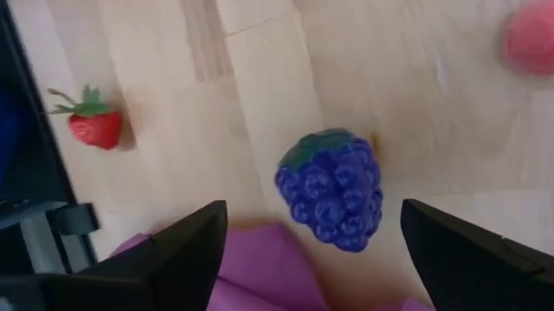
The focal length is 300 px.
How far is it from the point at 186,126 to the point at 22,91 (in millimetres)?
174

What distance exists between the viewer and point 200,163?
0.207 metres

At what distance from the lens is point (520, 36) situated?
0.112 meters

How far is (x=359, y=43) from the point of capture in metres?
0.150

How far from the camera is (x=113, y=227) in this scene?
26.0 centimetres

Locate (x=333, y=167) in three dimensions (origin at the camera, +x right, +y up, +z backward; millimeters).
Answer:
(24, -5, -126)

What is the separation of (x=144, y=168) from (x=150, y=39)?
0.305 feet

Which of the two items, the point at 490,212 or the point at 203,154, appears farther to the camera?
the point at 203,154

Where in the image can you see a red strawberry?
(96, 129)

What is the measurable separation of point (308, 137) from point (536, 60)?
0.095 meters

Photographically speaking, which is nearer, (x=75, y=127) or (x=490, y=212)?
(x=490, y=212)

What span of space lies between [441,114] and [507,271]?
0.328 feet

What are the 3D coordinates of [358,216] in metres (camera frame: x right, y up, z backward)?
(0.036, -0.027, -0.131)

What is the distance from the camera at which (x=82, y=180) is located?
0.855 ft

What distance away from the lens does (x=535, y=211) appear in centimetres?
13.5

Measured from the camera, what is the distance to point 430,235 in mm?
85

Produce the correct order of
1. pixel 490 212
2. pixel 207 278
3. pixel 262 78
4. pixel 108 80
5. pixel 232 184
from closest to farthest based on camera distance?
pixel 207 278 → pixel 490 212 → pixel 262 78 → pixel 232 184 → pixel 108 80

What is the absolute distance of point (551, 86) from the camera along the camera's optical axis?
12.4cm
